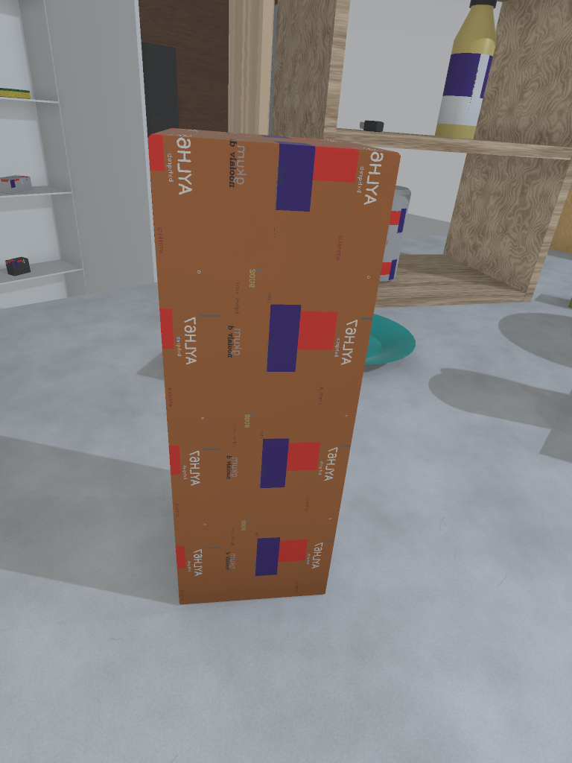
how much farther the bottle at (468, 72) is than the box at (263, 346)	40.7 cm
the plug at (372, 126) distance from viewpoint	55.7 cm
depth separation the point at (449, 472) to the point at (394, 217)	28.2 cm
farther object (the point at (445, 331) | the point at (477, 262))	The point at (477, 262)
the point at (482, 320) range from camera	58.7 cm
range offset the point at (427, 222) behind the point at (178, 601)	479.7 cm
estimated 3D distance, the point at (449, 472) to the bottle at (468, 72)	51.4 cm
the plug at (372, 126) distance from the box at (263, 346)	50.9 cm
